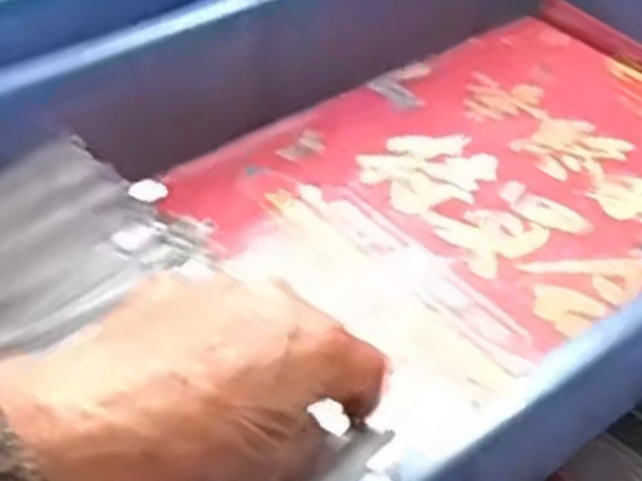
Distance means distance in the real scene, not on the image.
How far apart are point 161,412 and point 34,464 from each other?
3.4 centimetres

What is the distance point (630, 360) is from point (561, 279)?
11.8 centimetres

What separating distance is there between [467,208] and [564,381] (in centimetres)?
19.6

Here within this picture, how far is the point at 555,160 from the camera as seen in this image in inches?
22.17

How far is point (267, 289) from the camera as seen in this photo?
0.37m

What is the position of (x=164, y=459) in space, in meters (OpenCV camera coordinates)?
(-0.040, 0.059, 0.310)

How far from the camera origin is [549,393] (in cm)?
34.6

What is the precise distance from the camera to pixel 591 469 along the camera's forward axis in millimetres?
408

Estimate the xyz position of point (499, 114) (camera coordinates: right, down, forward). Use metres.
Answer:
(0.098, -0.070, 0.605)

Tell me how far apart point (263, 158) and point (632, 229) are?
0.618 ft

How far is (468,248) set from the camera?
515 mm

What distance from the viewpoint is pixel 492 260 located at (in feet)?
1.66

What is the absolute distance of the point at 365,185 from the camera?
0.56 metres

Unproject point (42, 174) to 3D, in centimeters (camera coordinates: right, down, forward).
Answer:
(-11.5, -2.8, 51.2)

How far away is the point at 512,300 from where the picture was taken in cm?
48.7

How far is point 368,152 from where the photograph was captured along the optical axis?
57.7 centimetres
